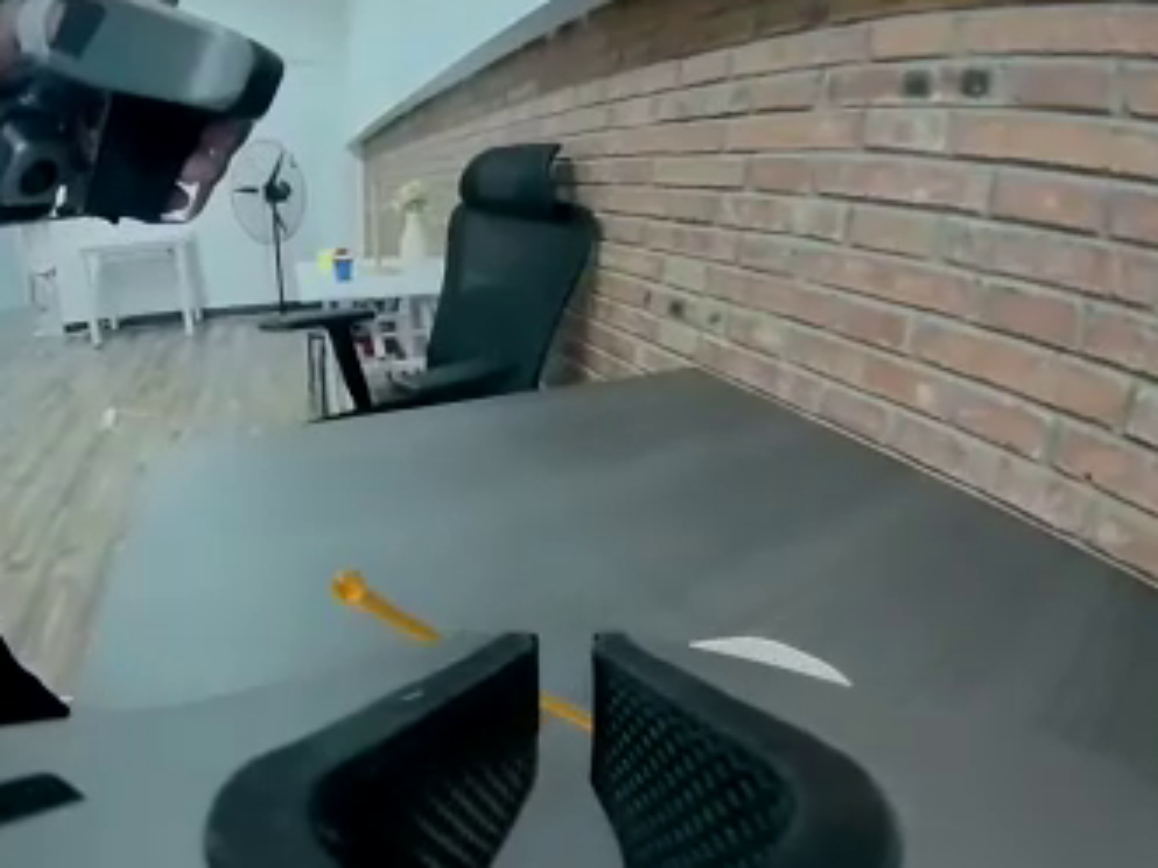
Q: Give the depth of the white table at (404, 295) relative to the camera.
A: 158.5 centimeters
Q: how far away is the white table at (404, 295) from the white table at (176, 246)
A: 336.7 centimeters
